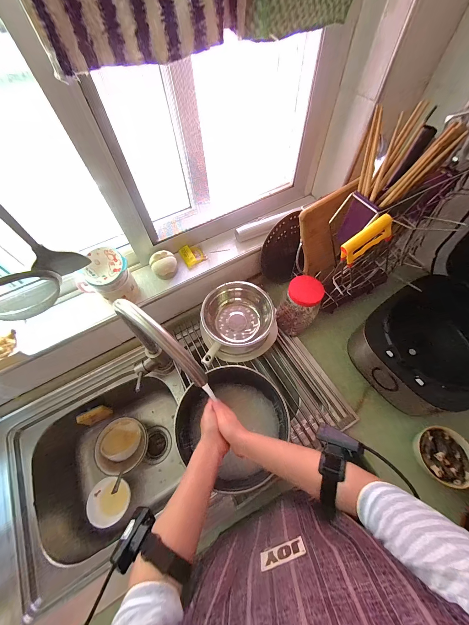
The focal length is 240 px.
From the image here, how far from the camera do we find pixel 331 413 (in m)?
0.61

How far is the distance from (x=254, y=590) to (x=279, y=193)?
0.78 meters

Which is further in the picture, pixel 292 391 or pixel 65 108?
pixel 292 391

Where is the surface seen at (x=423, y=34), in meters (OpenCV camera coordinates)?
(0.404, -0.591, 0.504)

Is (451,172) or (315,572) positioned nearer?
(315,572)

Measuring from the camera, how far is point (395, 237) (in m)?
0.54

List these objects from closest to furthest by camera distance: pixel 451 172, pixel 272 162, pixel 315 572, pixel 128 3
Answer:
pixel 315 572
pixel 128 3
pixel 451 172
pixel 272 162

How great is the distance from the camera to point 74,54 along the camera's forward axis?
258mm

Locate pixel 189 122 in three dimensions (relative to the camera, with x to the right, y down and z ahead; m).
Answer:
(-0.093, -0.391, 0.487)

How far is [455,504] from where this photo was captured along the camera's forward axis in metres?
0.51

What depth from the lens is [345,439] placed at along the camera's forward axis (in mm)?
382

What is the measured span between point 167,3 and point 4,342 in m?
0.62

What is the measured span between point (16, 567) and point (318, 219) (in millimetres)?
1009

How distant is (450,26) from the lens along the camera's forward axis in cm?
47.2

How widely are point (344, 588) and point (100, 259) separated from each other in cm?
63.3

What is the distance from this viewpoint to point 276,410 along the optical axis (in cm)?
55.8

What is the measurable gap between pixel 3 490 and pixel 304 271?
3.006 ft

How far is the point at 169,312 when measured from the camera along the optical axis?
713 millimetres

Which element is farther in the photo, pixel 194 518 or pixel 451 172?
pixel 451 172

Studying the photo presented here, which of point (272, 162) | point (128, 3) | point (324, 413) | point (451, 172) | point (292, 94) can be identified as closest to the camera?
point (128, 3)

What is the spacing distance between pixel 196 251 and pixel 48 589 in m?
0.81

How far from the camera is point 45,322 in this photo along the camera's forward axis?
608 mm

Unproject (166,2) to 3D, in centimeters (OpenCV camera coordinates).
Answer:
(-7.3, -33.0, 25.1)
